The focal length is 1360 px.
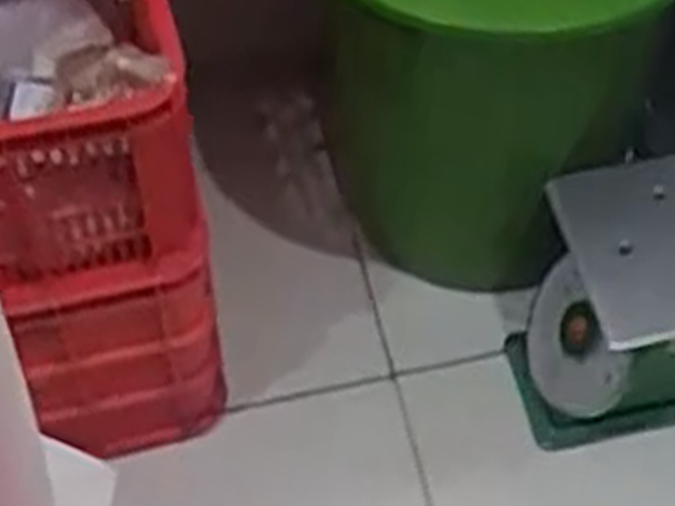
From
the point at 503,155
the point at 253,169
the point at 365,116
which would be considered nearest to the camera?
the point at 503,155

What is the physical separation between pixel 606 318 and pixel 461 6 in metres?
0.41

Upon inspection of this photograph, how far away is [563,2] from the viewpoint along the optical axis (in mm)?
1185

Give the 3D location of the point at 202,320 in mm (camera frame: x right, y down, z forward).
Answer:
(-135, 68, 1408)

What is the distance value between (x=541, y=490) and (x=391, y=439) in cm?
18.4

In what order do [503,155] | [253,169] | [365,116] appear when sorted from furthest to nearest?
[253,169] → [365,116] → [503,155]

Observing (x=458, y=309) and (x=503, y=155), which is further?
(x=458, y=309)

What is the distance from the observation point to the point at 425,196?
1523 mm

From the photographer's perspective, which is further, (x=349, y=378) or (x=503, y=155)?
(x=349, y=378)

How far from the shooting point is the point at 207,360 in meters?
1.46

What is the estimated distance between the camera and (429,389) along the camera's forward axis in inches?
62.38

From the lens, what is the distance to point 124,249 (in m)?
1.28

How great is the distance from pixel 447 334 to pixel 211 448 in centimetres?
30.3

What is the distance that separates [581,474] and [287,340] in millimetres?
380

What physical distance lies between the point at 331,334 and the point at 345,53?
36.6 centimetres

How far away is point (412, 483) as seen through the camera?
1.56 meters

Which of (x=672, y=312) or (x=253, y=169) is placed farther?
(x=253, y=169)

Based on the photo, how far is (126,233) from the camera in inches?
49.48

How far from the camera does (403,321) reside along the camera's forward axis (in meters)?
1.60

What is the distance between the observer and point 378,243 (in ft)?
5.52

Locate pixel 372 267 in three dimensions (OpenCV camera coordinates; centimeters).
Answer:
(4.4, 1.7, 163.6)

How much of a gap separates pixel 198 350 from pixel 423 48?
1.312 ft

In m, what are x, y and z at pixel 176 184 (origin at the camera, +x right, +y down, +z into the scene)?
(-0.141, -0.062, 1.242)
